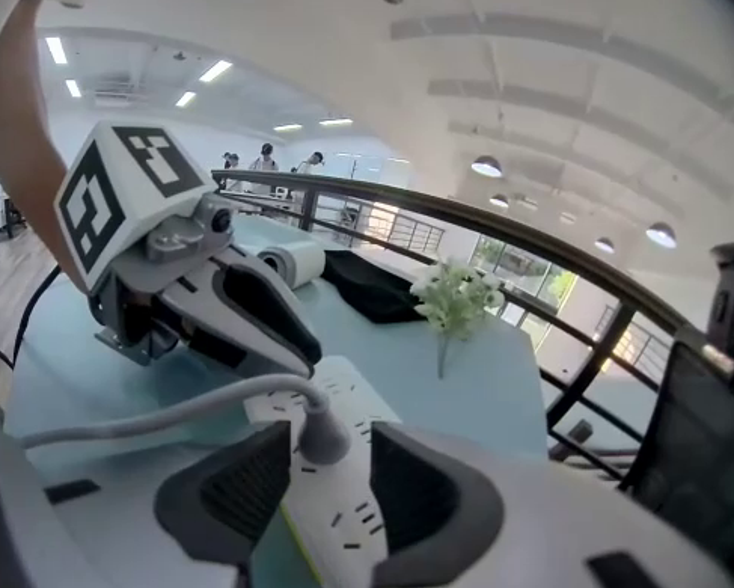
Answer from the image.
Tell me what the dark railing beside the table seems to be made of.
The railing seems to be made of metal.
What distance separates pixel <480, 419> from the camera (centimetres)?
21 centimeters
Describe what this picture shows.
A gripper is at a plug on a white power strip on a pale blue table, with another gripper bearing black-and-white markers, a white roll, a black cloth and white flowers nearby, and people in the background of a bright indoor space.
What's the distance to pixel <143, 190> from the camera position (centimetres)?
7 centimeters
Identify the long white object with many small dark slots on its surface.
It is a power strip with several outlets.
